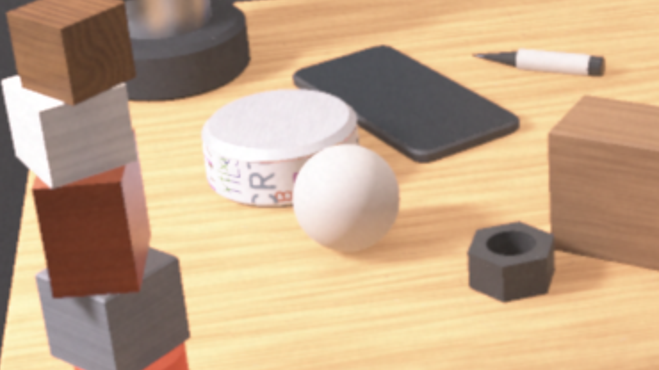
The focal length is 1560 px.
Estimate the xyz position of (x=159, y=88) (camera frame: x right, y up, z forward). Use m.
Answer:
(-0.104, 0.060, 0.970)

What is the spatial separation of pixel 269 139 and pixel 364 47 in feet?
0.696

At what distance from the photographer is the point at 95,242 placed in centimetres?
60.2

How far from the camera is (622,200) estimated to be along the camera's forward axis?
2.429ft

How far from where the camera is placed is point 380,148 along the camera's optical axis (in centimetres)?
89.5

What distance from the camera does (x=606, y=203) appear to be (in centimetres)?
74.6

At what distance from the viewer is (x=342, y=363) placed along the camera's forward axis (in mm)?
705

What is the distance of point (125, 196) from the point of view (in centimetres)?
59.6

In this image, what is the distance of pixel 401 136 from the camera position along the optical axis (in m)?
0.888

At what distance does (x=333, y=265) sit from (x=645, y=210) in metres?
0.158

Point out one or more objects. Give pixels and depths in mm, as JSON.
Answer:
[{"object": "block", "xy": [95, 232], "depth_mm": 600}, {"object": "ball", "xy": [346, 198], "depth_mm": 760}, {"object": "marker", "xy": [549, 63], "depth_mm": 960}]

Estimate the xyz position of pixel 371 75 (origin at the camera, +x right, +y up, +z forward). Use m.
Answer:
(0.026, 0.068, 0.968)

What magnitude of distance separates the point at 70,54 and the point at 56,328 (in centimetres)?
12.7

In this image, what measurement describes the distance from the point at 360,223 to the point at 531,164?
0.459 feet

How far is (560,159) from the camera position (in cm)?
74.8
